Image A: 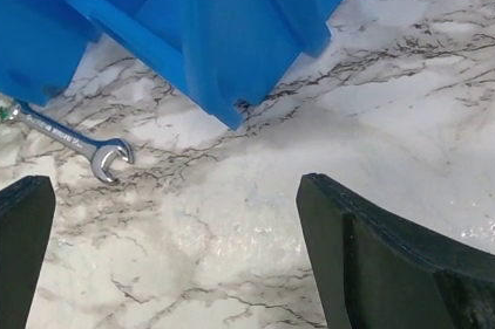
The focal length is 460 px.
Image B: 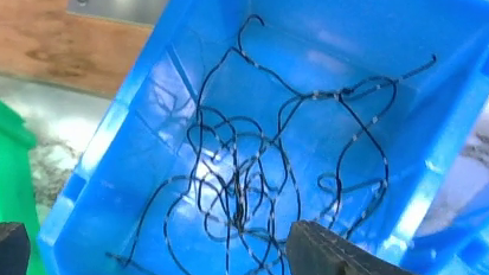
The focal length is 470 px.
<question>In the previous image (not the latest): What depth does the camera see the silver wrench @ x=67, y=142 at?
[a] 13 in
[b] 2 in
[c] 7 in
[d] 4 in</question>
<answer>a</answer>
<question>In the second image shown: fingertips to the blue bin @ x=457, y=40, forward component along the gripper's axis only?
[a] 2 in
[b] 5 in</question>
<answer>b</answer>
